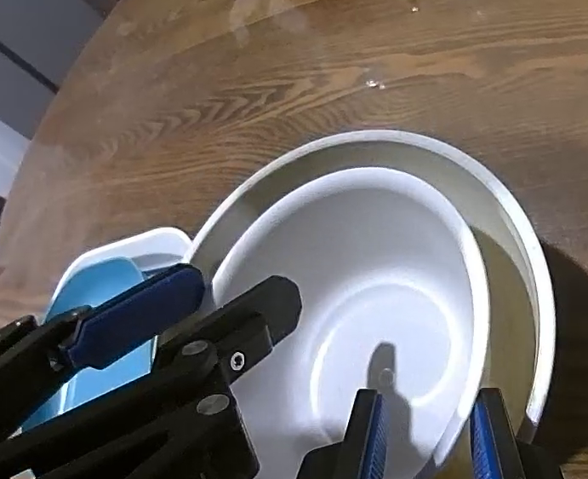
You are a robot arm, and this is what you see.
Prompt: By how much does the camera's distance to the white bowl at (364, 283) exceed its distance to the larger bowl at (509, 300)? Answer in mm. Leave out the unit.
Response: 44

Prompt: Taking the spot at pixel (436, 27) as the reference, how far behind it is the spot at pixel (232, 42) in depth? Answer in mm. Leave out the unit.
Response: 114

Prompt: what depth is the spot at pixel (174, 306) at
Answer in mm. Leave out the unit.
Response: 173

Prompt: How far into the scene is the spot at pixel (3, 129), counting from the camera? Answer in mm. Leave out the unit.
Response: 1754

